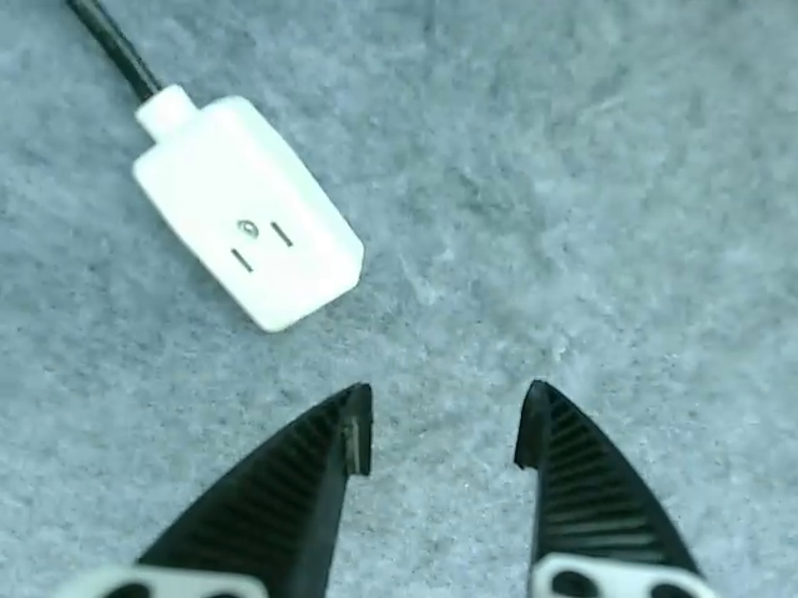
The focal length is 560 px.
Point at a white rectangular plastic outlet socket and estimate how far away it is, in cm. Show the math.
Pixel: (231, 187)
Endpoints: (159, 94), (321, 305)
Apparent size = √((321 − 159)² + (305 − 94)²) = 266 px
Real size ≈ 5.6 cm
Depth = focal length × real size ÷ apparent size = 560 × 5.6 ÷ 266 = 11.8 cm
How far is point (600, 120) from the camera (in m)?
0.133
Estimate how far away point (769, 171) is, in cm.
13.8
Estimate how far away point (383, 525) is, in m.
0.192
